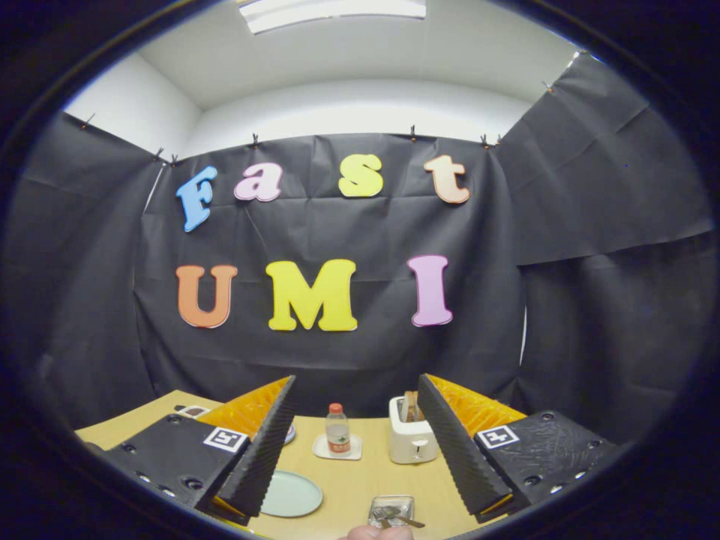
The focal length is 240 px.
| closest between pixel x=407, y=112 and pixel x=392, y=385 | pixel x=392, y=385 |
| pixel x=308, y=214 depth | 36.4 in |
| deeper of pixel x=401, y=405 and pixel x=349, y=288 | pixel x=349, y=288 |
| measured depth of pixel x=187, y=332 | 33.4 in |
